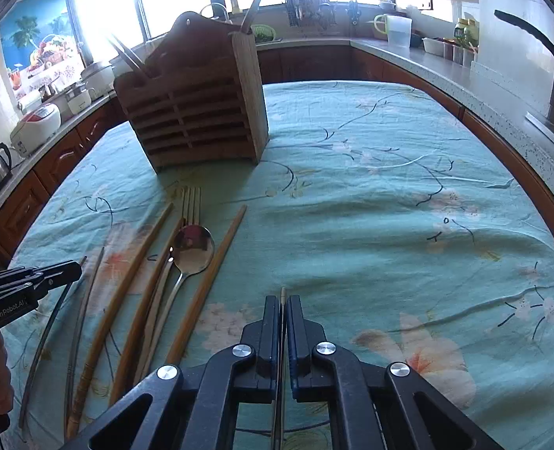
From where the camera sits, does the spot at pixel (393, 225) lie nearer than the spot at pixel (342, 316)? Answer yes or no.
No

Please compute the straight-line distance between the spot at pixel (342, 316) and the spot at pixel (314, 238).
6.2 centimeters

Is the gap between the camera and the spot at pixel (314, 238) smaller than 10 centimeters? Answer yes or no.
No

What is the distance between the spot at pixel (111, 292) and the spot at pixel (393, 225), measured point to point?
23.7 centimeters

